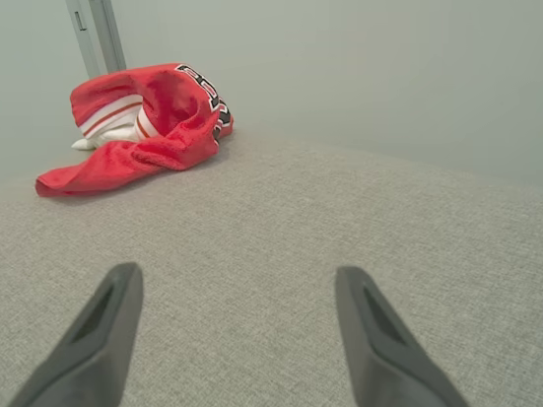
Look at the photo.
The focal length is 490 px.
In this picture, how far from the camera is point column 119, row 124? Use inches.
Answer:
The camera is 19.6 inches from point column 119, row 124.
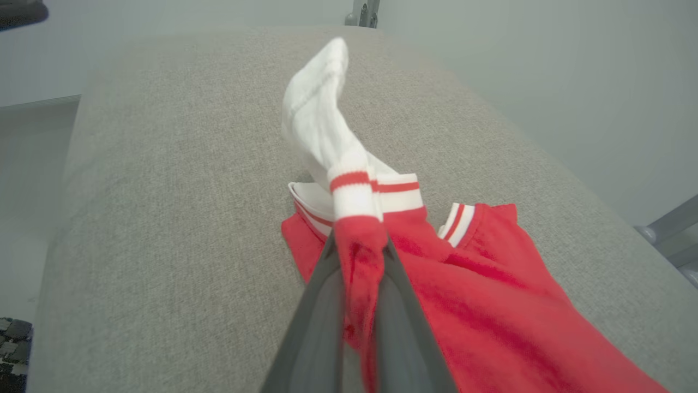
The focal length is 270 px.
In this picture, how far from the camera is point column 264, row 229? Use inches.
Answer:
The camera is 7.3 inches from point column 264, row 229.
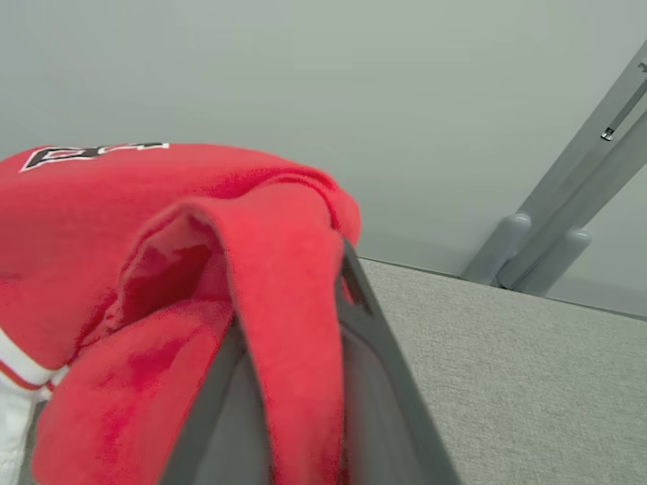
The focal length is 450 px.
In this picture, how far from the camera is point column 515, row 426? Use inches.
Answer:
The camera is 11.5 inches from point column 515, row 426.
